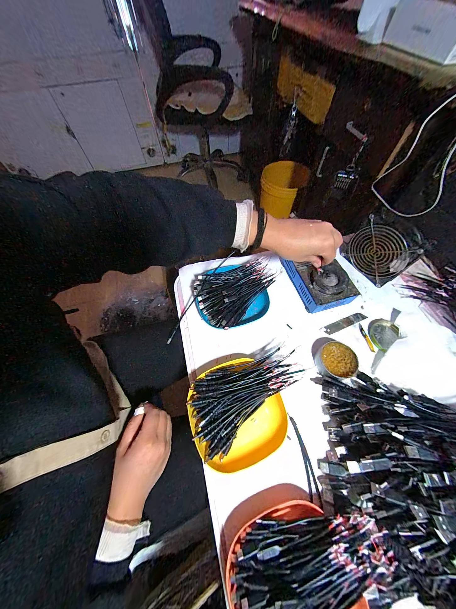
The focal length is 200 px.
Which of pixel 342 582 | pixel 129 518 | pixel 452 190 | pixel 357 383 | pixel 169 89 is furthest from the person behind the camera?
pixel 169 89

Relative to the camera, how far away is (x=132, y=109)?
47.42 inches

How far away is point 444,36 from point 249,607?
0.870 meters

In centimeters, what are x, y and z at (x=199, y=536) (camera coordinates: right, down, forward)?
(-6.6, 54.6, 46.0)

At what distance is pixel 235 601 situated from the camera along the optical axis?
210mm

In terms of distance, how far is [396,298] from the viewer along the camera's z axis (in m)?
0.423

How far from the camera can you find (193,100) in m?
1.136

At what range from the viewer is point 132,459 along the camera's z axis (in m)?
0.270

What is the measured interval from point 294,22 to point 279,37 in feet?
0.275

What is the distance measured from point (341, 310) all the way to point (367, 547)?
333 mm

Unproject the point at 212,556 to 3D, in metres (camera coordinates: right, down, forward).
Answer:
(-0.029, 0.459, 0.357)

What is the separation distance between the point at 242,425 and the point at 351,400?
176 millimetres

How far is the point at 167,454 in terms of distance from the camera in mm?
309

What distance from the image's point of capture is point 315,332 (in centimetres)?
39.0

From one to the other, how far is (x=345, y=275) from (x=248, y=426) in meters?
0.321

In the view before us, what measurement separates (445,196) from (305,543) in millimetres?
650

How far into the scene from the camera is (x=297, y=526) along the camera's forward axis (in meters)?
0.239

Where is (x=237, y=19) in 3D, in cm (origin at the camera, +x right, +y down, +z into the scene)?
(4.6, -131.7, 90.5)

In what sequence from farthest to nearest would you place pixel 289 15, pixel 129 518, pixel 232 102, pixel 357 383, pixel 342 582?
1. pixel 232 102
2. pixel 289 15
3. pixel 357 383
4. pixel 129 518
5. pixel 342 582

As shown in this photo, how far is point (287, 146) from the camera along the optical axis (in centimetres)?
90.3

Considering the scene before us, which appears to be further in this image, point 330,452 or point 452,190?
point 452,190

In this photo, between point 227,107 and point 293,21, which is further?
point 227,107

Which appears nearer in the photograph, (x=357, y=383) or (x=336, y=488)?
(x=336, y=488)
